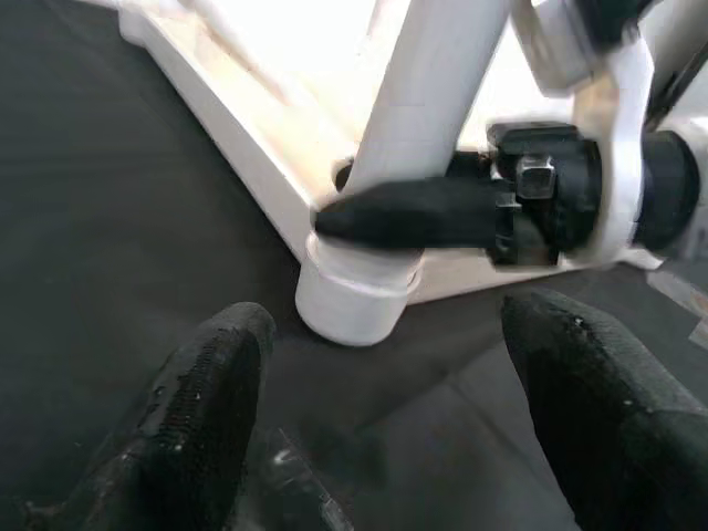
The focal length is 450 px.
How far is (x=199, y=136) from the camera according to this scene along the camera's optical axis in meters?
0.328

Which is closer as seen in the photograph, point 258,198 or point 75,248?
point 75,248

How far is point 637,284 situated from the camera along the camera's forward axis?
0.388 m

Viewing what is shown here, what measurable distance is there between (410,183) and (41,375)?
5.81 inches

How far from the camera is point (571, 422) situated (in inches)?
2.76

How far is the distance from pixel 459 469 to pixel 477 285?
0.391ft

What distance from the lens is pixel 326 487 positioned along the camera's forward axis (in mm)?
159

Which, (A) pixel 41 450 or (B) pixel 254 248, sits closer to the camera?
(A) pixel 41 450

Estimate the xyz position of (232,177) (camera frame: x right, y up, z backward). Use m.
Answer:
(-0.082, 0.059, -0.297)

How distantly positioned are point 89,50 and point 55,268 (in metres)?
0.291

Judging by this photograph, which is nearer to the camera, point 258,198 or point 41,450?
point 41,450

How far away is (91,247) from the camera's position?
0.698ft

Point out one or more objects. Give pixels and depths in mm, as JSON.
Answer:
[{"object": "table leg", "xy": [425, 122], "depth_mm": 159}]

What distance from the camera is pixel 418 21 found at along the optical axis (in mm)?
150

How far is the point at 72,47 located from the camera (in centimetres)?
38.7

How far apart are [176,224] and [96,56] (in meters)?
0.247

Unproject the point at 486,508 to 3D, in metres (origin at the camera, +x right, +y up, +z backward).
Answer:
(0.049, -0.092, -0.171)

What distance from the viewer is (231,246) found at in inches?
9.57
